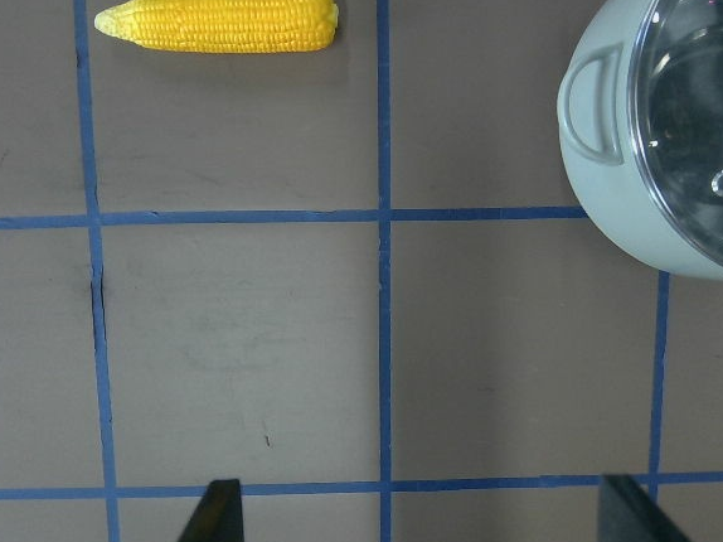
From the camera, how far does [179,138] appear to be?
0.477 metres

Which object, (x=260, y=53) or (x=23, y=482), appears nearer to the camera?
(x=260, y=53)

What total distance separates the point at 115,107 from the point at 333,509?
0.385 metres

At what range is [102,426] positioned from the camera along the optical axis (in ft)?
1.647

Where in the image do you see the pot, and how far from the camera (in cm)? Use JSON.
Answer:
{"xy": [617, 189], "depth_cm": 38.3}

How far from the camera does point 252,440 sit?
50.4 centimetres

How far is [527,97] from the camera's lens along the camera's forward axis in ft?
1.558

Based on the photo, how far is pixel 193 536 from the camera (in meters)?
0.118

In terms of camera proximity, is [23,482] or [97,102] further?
[23,482]

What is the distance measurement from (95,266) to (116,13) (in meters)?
0.198

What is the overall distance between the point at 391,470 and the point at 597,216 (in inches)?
10.77

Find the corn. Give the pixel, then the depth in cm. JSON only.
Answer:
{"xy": [222, 18], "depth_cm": 42.7}

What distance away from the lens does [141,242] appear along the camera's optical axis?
1.592ft

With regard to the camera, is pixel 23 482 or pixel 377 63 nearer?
pixel 377 63

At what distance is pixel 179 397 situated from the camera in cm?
50.0

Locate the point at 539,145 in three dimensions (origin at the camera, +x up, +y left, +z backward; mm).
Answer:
(103, -147, -479)

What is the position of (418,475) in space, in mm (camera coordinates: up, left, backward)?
(-180, -50, -508)

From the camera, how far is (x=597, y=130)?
1.228ft

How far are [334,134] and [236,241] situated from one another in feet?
0.393
